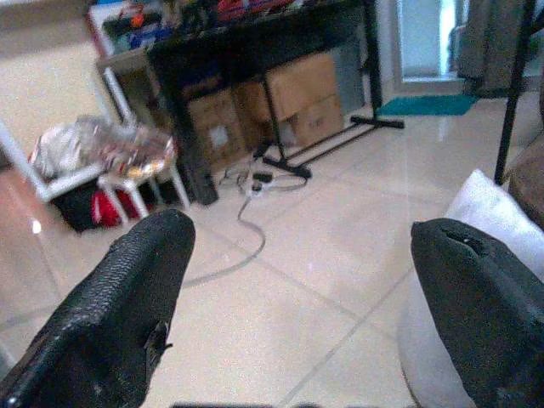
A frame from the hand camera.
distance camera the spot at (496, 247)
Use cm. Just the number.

7.5

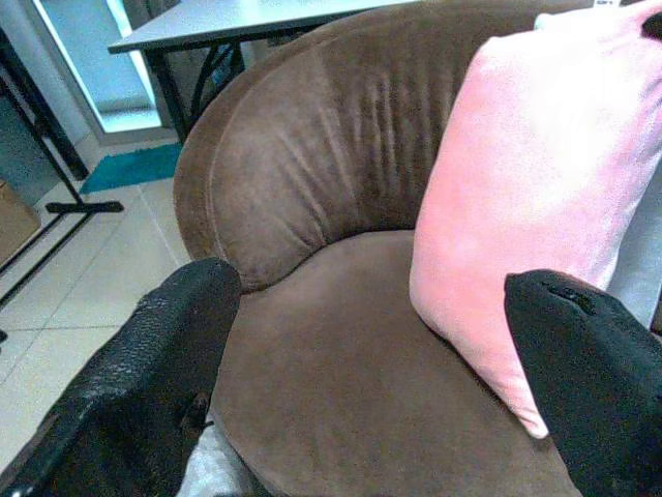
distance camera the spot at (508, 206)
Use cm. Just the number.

44.1

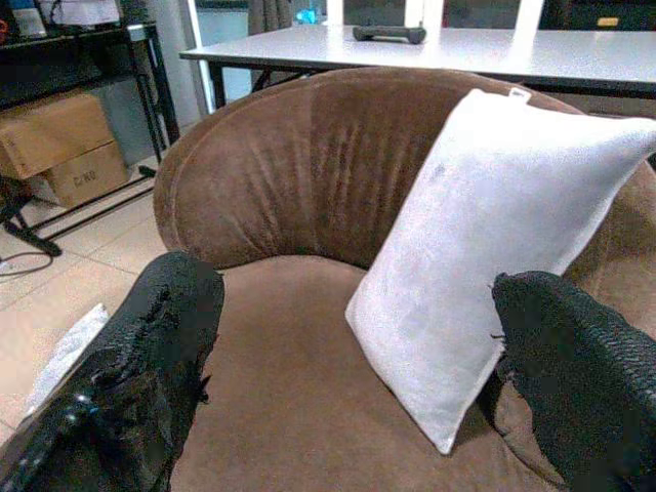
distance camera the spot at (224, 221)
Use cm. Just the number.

83.3

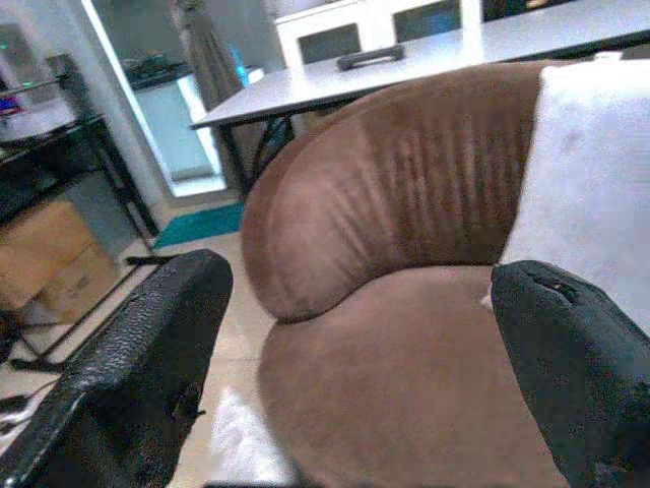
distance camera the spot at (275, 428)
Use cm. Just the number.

67.1

